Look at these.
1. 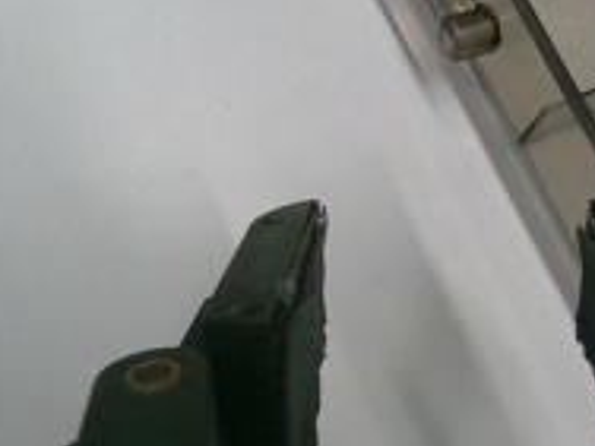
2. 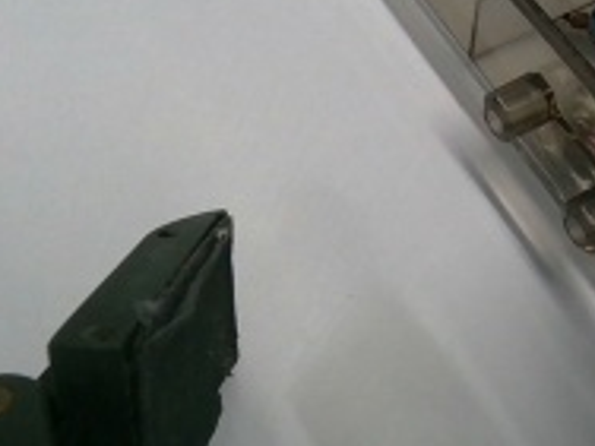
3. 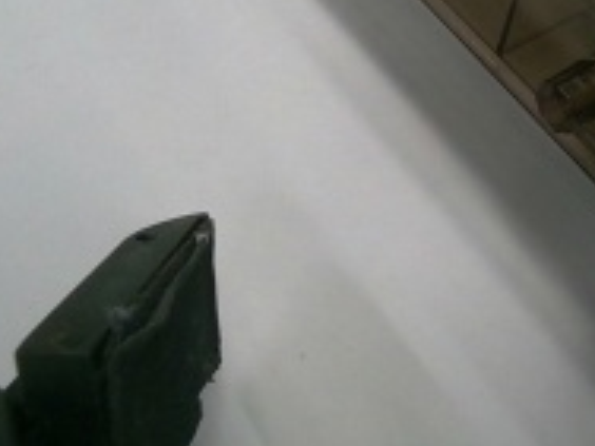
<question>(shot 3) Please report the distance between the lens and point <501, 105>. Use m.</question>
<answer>0.136</answer>
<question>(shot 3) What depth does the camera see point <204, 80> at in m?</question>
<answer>0.144</answer>
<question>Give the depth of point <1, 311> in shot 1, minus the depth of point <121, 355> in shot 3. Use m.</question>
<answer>0.073</answer>
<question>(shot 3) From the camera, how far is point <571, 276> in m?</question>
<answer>0.118</answer>
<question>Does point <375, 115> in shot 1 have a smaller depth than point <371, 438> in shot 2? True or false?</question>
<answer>False</answer>
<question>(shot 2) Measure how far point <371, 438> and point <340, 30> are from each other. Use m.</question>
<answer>0.089</answer>
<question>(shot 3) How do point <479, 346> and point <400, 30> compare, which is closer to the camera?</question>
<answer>point <479, 346></answer>
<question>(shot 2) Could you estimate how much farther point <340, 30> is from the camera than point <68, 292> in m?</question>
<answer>0.021</answer>
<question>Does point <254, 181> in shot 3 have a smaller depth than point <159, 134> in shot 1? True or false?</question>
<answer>True</answer>
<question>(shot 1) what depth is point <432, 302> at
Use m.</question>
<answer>0.143</answer>
